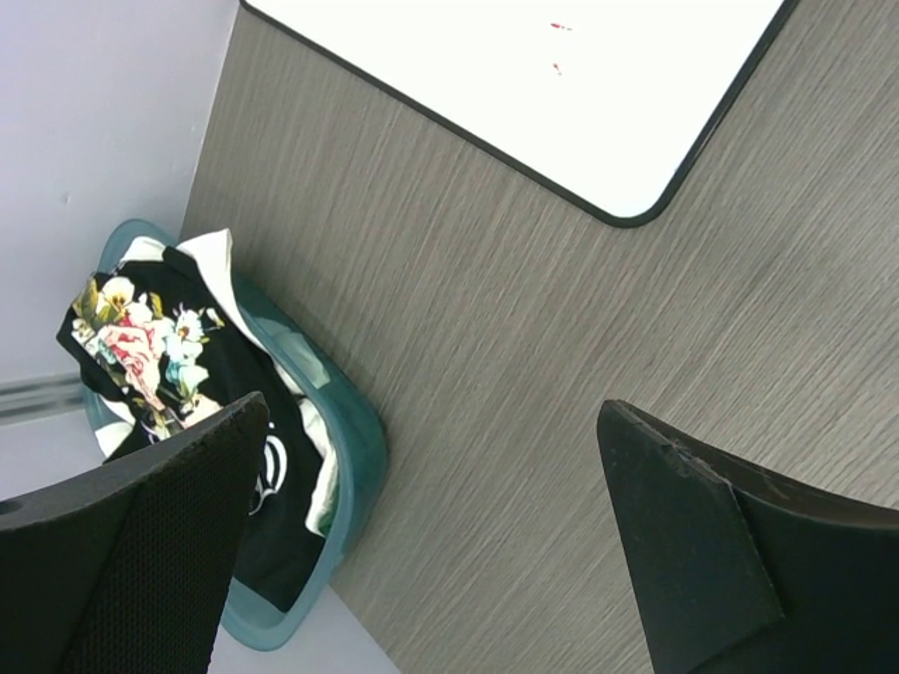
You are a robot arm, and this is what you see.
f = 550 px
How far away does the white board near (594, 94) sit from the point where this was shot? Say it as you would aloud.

Thirty-one centimetres.

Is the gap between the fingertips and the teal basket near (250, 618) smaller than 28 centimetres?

No.

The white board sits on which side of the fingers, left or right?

Right.

